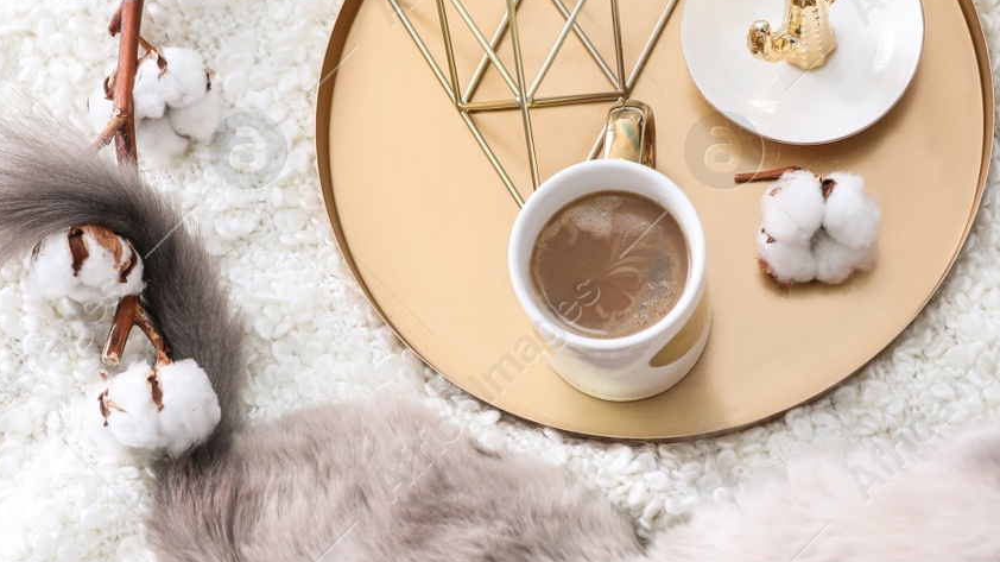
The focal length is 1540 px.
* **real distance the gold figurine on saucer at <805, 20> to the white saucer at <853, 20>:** 4 cm
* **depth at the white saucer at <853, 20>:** 70 cm
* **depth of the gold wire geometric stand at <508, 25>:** 71 cm
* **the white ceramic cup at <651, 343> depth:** 64 cm
